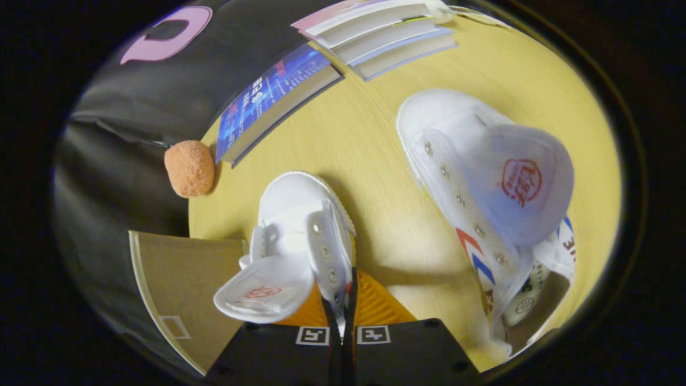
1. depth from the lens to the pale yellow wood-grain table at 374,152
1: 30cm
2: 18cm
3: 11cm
2
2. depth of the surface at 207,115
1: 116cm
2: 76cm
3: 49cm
3
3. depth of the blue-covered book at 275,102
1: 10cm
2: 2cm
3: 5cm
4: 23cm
4
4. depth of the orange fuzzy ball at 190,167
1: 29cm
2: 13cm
1
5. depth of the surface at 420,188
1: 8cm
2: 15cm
2
